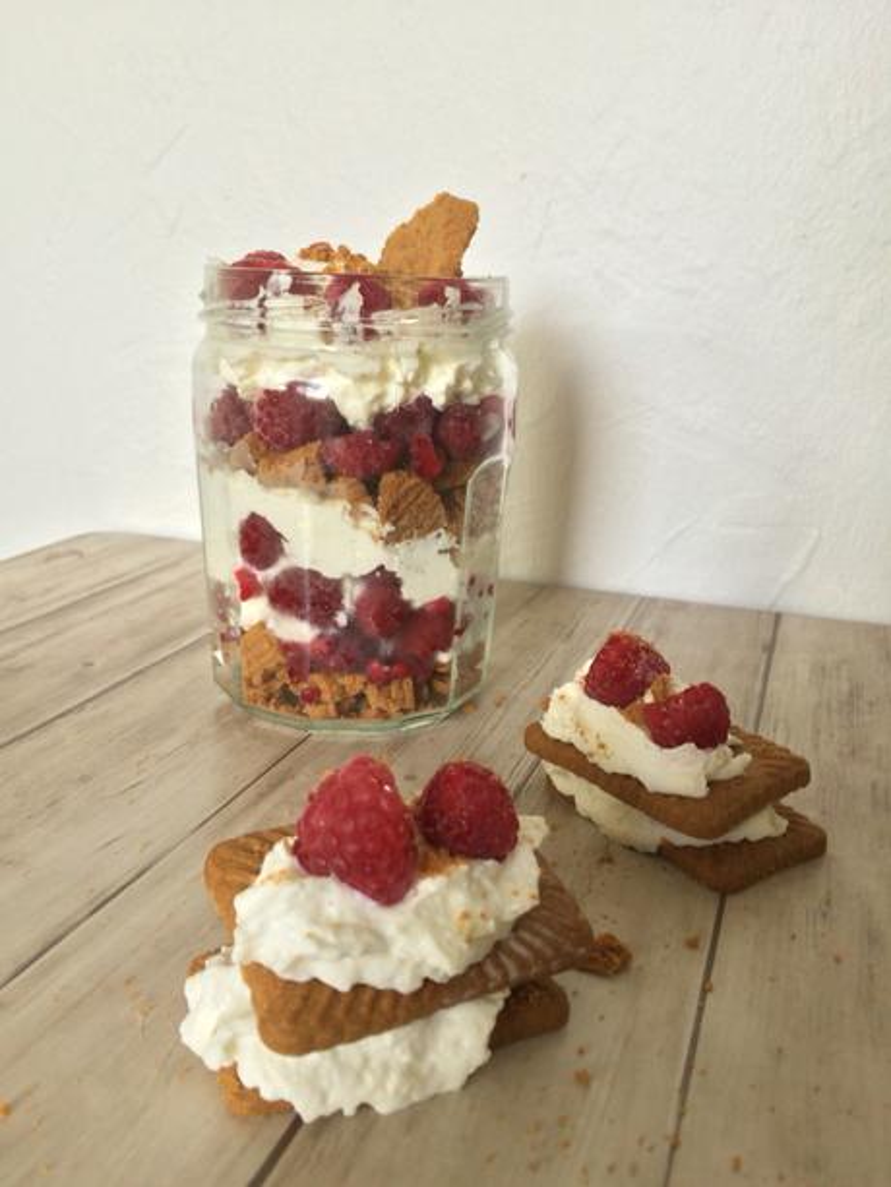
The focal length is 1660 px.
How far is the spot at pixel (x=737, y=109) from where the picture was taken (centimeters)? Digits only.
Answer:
51.4
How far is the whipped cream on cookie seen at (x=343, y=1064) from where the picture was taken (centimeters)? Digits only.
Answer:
28.0
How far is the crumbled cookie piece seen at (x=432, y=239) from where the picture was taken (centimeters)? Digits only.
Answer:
42.4
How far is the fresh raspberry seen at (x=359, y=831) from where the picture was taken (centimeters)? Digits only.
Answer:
28.4
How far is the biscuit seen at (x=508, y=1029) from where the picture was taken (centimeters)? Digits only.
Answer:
29.3
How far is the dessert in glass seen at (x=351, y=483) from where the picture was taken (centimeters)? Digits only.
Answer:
39.8
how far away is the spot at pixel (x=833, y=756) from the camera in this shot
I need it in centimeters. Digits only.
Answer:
41.6
